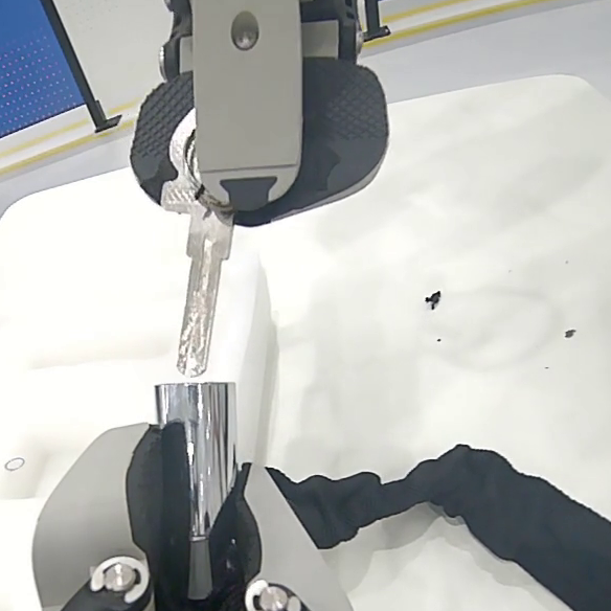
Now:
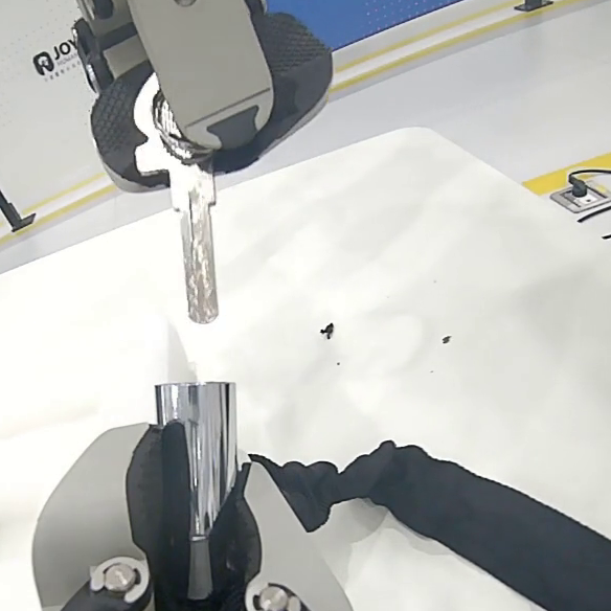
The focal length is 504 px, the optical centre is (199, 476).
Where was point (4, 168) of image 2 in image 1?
[95, 62]
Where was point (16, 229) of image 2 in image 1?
[99, 130]
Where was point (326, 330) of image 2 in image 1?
[432, 298]
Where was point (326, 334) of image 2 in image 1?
[431, 303]
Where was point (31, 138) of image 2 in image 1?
[129, 31]
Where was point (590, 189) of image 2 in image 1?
out of view
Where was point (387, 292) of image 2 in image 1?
[509, 265]
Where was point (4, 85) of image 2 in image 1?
out of view
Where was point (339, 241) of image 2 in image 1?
[461, 196]
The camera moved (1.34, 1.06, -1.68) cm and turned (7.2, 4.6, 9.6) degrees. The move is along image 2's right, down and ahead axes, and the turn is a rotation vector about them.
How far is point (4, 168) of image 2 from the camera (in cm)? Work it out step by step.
Same point in image 1: (95, 62)
Lens distortion: too large to triangulate
Estimated depth ≈ 280.2 cm
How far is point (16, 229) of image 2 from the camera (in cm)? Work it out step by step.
Same point in image 1: (99, 130)
Lens distortion: too large to triangulate
Estimated depth ≈ 299.0 cm
